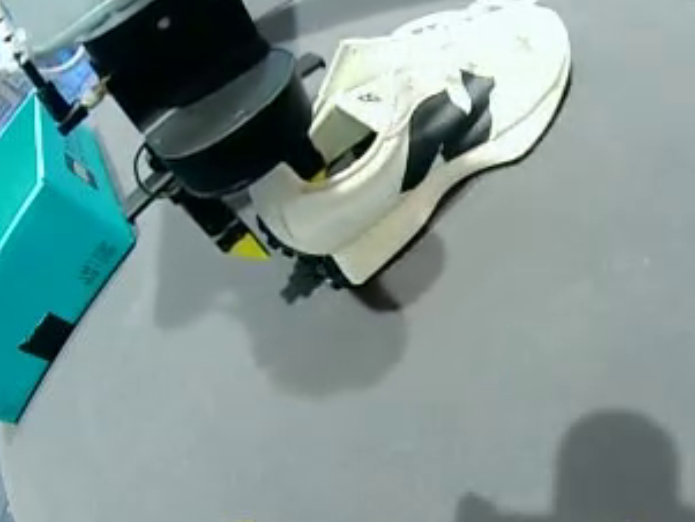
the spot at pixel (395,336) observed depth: 0.329 m
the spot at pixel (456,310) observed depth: 0.318 m
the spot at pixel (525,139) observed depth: 0.344 m
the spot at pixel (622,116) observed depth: 0.335 m
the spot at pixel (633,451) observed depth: 0.229 m
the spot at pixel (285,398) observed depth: 0.345 m
